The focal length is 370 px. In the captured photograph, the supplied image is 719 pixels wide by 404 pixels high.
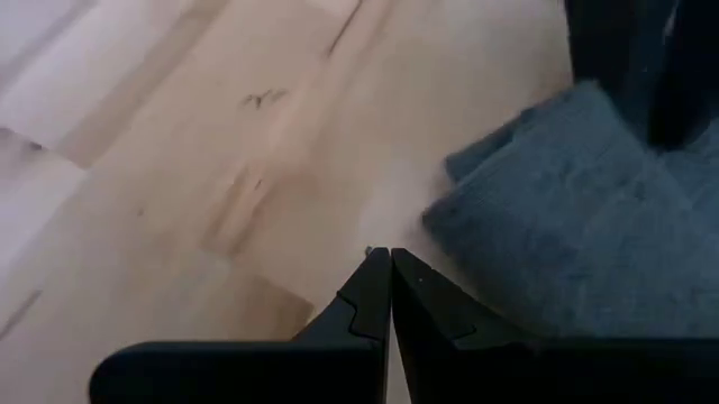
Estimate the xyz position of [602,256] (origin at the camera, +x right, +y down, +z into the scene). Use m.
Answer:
(0.067, 0.015, 0.099)

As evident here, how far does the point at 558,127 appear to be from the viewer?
0.354 feet

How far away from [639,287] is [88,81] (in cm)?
18.4

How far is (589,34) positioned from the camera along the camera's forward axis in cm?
12.2

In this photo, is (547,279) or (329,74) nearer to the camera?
(547,279)

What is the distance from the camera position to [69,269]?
4.15 inches

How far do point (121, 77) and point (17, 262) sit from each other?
6.7cm

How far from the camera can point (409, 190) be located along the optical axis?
0.126 metres

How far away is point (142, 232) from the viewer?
0.111 metres

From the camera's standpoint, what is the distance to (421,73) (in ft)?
0.468

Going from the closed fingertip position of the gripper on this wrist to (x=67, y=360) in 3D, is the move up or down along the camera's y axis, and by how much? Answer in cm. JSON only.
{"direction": "down", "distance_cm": 2.4}

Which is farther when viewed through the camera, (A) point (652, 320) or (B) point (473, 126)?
(B) point (473, 126)

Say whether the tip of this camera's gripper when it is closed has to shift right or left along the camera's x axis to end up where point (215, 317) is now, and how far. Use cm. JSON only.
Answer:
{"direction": "left", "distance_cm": 5.3}

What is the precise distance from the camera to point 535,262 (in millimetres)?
101

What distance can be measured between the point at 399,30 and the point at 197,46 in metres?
0.079

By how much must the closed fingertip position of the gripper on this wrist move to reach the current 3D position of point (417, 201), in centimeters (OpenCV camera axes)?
(0.9, -1.9, 1.6)

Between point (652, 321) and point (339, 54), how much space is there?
0.432 feet

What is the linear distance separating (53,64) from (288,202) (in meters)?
0.096

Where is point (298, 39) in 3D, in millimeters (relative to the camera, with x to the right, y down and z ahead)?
(-24, -64, 141)

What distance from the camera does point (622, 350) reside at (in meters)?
0.034

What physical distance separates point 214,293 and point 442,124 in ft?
0.320

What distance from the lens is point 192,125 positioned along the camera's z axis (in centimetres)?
12.4

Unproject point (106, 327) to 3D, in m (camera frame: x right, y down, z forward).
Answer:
(-0.072, 0.035, 0.102)

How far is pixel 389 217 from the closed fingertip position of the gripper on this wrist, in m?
0.019
